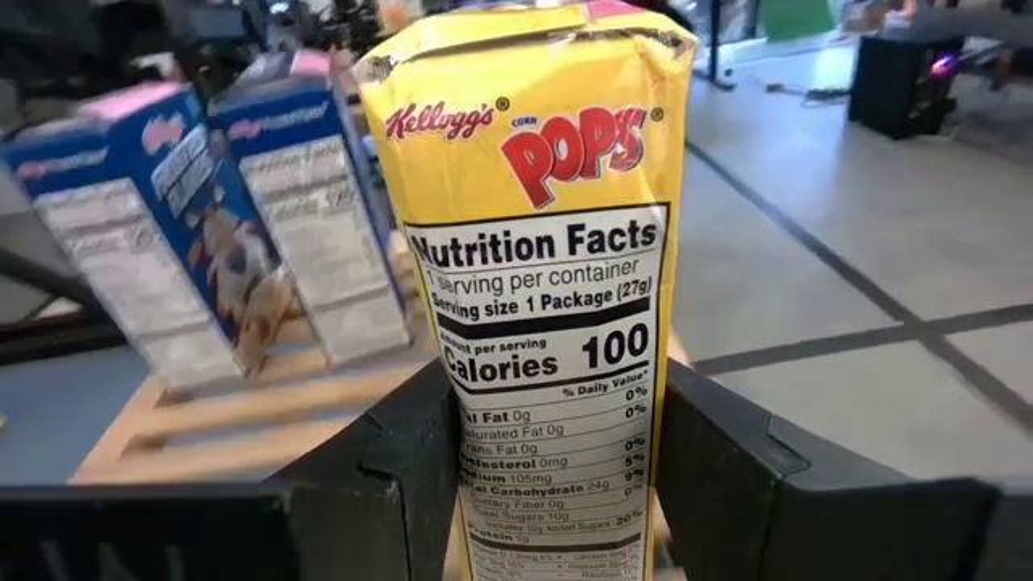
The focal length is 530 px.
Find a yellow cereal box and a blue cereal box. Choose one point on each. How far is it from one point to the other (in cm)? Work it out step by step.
Yellow cereal box: pixel (525, 97), depth ≈ 6.3 cm
Blue cereal box: pixel (138, 194), depth ≈ 19.3 cm
Offset across the image ≈ 14.1 cm
Depth offset = 19.3 - 6.3 = 13.0 cm
Total distance = √(offset across the image² + depth offset²) = √(14.1² + 13.0²) = 19.2 cm
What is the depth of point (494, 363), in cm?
7.7
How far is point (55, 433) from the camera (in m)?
0.50
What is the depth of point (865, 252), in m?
1.97
